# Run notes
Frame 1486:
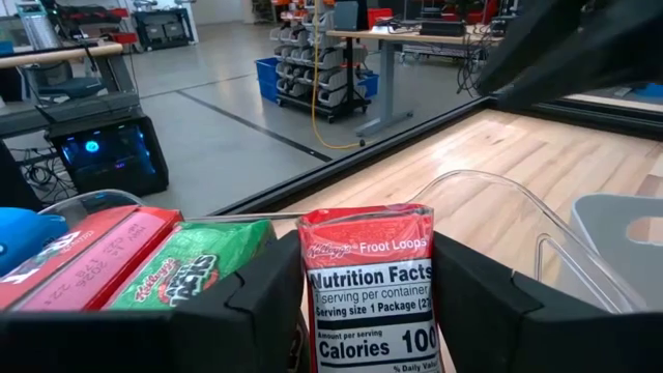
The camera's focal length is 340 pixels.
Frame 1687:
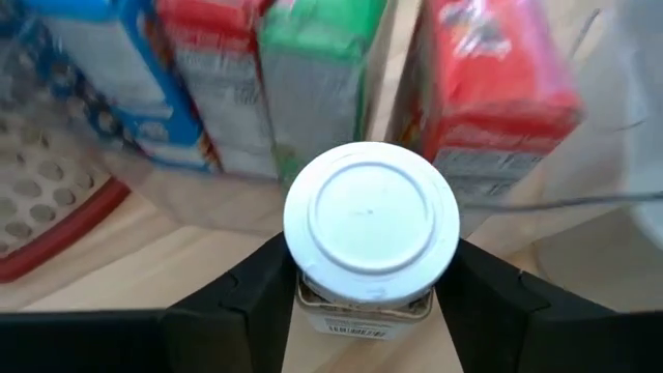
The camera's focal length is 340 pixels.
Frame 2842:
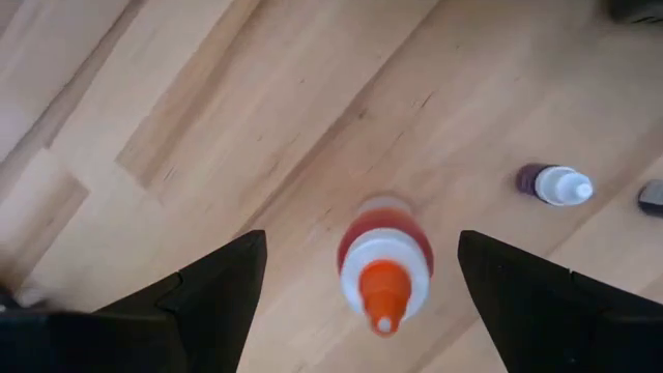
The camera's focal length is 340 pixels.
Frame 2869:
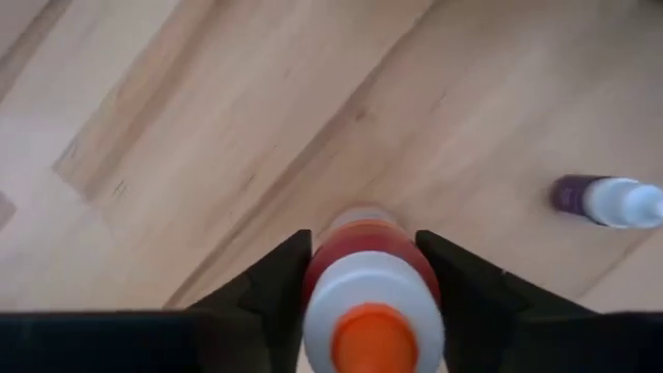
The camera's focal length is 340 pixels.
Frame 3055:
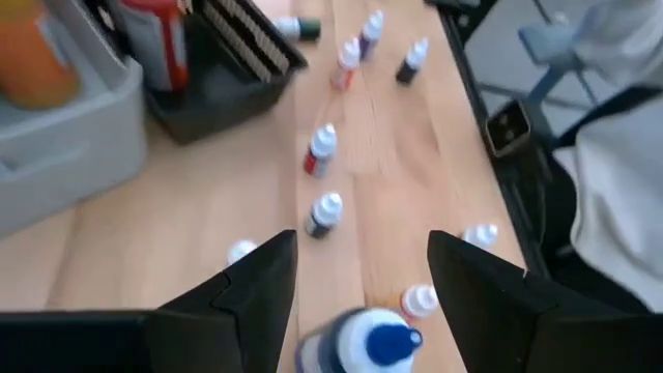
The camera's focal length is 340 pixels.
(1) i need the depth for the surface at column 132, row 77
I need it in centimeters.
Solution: About 17.3 cm
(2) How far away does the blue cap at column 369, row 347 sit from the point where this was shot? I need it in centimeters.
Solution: About 12.2 cm
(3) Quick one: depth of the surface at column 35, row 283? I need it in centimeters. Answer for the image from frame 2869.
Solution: About 17.5 cm
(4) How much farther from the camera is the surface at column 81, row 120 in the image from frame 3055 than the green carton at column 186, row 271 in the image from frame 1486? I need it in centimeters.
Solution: 6.3 cm
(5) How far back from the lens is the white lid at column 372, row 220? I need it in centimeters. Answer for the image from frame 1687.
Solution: About 8.4 cm
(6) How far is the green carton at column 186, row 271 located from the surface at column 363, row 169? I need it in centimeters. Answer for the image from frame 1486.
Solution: About 34.4 cm
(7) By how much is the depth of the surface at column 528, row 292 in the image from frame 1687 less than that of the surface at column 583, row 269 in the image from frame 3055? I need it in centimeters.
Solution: 48.7 cm
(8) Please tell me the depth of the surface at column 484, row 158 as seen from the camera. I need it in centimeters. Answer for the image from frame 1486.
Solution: About 43.7 cm
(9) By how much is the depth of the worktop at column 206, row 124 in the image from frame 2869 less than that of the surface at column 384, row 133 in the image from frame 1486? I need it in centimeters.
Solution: 262.7 cm
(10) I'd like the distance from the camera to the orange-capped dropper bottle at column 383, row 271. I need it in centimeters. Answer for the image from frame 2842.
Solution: About 9.8 cm
